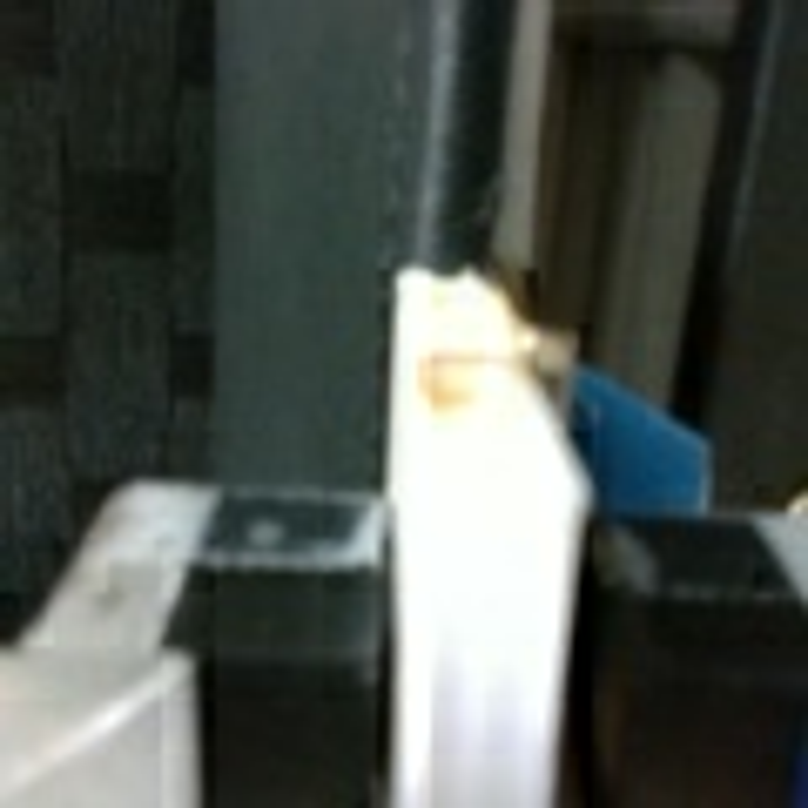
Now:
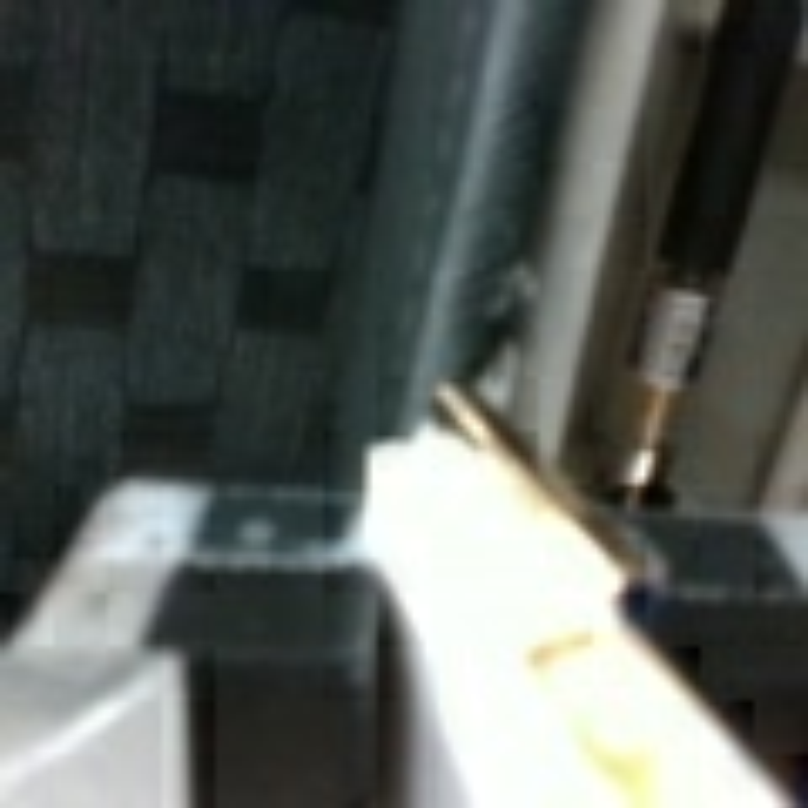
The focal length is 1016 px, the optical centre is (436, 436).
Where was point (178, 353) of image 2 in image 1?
[118, 425]
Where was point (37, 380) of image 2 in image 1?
out of view
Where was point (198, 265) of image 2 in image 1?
[126, 337]
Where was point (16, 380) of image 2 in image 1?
out of view
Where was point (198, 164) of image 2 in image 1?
[112, 240]
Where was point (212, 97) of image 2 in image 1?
[117, 175]
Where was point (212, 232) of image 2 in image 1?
[135, 304]
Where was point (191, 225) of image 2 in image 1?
[114, 299]
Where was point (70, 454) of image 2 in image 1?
[23, 534]
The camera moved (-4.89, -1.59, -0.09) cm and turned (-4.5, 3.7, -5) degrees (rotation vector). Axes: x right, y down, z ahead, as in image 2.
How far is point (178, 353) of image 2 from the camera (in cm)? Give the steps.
Match in image 1: (118, 425)
Lens distortion: small
Corrected for the turn = (118, 425) rotated by (4.5, -3.7, 5) degrees = (48, 312)
Parallax in x = 48 − 178 = -130 px
Pixels from centre = 48 − 436 = -388 px
Depth = (focal length × move right − pixels from centre × move ahead) / parallax = (1016 × (-4.89) − (-388) × (-0.09)) / (-130) = (-4968.24 − 34.92) / (-130) = -5003.16 / (-130) = 38.5 cm
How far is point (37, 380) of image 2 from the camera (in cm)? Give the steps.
Match in image 1: out of view, so can't triangulate
Estimated depth ≈ 37.6 cm
